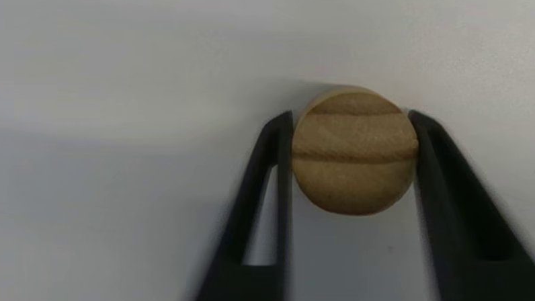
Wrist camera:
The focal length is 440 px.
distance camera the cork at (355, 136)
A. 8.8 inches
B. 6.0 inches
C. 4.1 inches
C
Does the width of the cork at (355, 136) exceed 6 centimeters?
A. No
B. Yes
A
